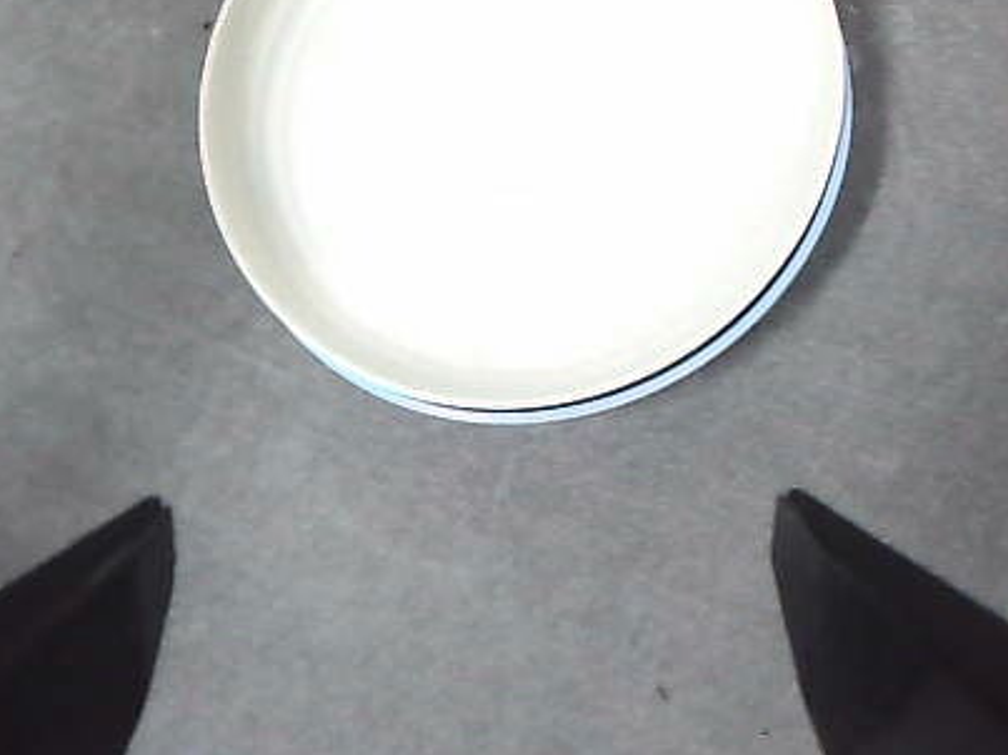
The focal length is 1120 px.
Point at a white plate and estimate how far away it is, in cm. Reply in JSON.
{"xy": [524, 103], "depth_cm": 38.6}
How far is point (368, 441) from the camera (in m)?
0.364
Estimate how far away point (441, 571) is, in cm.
34.5
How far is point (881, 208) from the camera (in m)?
0.350
